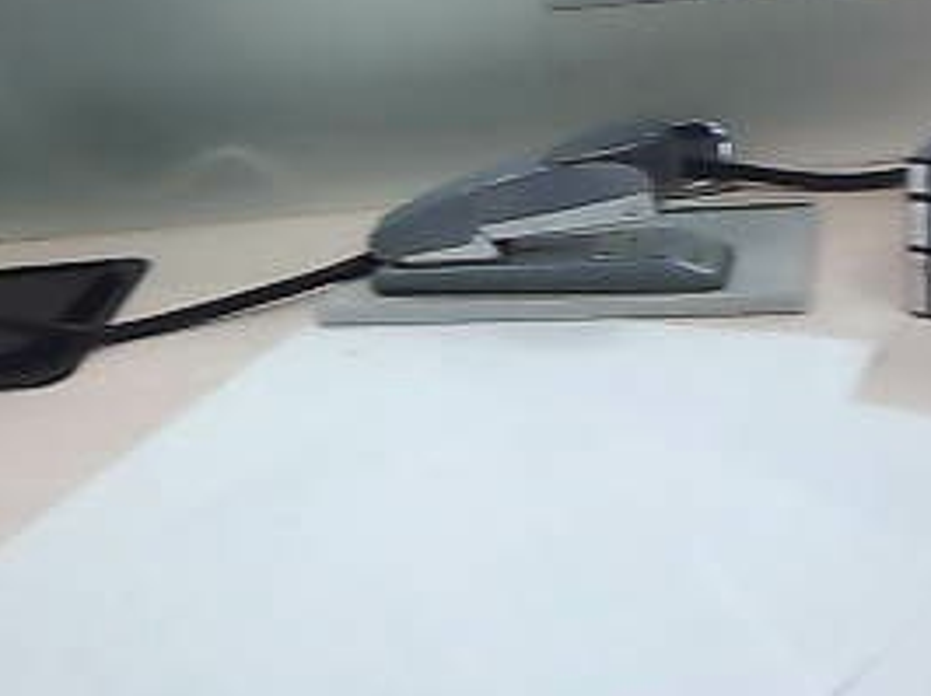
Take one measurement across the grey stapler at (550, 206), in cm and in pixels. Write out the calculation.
Real size ≈ 5.3 cm
Edges: (550, 149), (552, 292)
Size in pixels = sqrt((552 - 550)^2 + (292 - 149)^2) = 143 px
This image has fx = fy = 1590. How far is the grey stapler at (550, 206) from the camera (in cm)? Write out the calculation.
Distance = focal length * real size / size in pixels = 1590 * 5.3 / 143 = 58.9 cm
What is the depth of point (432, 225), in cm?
59.1
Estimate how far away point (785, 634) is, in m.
0.390
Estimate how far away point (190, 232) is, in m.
0.709
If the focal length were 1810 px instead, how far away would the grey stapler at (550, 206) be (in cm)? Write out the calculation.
Distance = focal length * real size / size in pixels = 1810 * 5.3 / 143 = 67.1 cm
